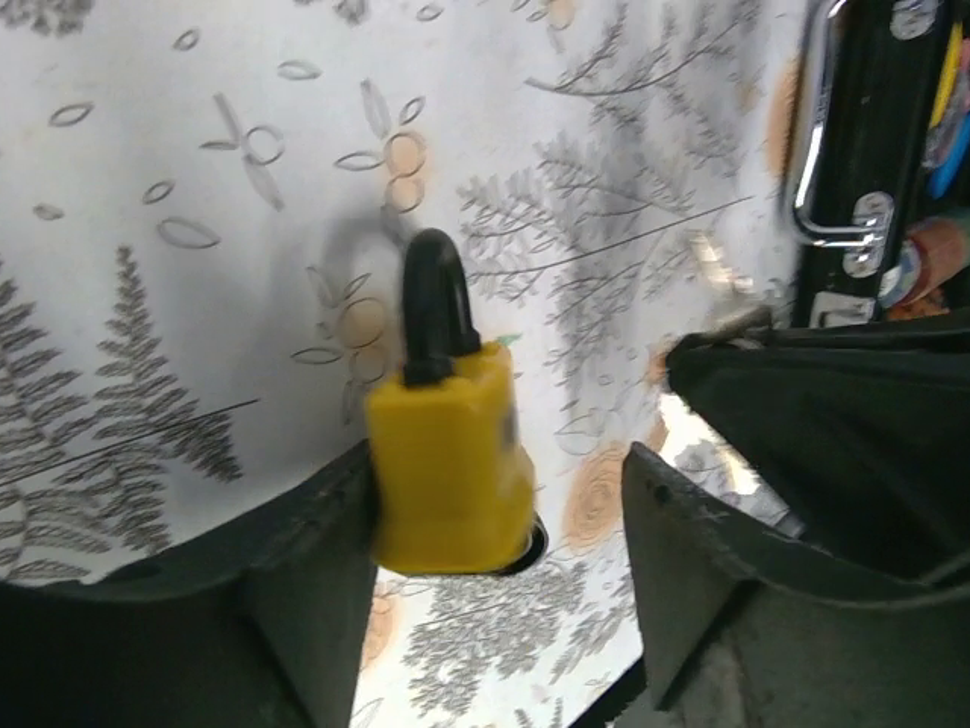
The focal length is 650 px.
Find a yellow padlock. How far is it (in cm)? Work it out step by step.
Location: (449, 455)
Edges: (442, 231), (460, 574)
Span in the image = √((460 - 442)² + (574 - 231)²) = 343 px
Physical span ≈ 6.5 cm
Distance = focal length · physical span / span in the image = 650 · 6.5 / 343 = 12.3 cm
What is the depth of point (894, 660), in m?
0.048
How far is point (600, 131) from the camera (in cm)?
18.2
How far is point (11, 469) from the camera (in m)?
0.102
